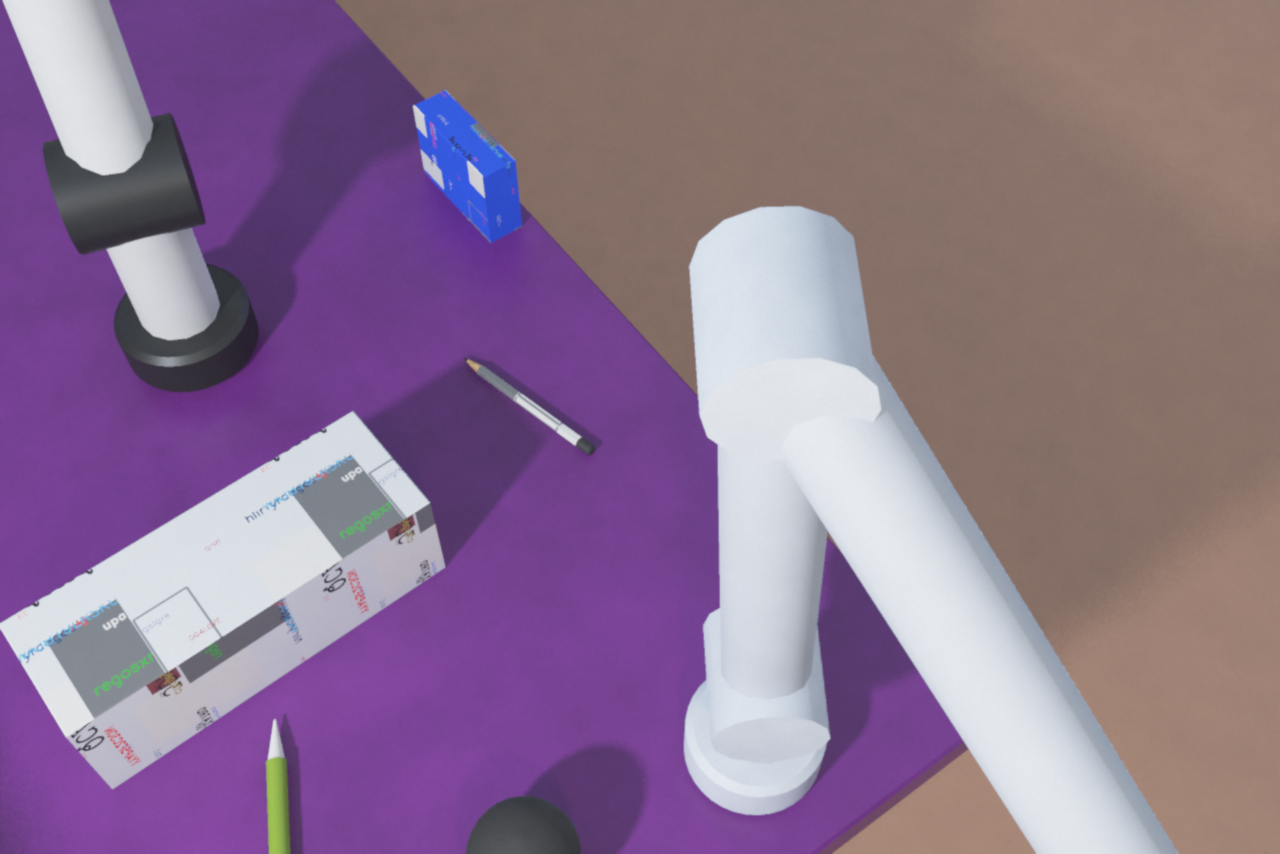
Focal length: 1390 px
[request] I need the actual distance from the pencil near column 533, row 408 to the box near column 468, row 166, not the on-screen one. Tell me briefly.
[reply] roughly 17.0 centimeters
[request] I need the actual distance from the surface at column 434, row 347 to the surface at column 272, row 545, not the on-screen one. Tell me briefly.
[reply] roughly 21.1 centimeters
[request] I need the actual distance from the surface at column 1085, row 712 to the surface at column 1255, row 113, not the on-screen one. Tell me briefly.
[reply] roughly 204.3 centimeters
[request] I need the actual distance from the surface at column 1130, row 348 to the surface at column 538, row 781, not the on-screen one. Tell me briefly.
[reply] roughly 147.3 centimeters
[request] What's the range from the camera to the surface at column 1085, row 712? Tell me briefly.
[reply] Maybe 47.6 centimeters.
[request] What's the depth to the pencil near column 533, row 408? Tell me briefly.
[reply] Estimated at 86.3 centimeters.
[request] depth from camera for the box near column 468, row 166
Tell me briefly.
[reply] It's roughly 90.6 centimeters from the lens.
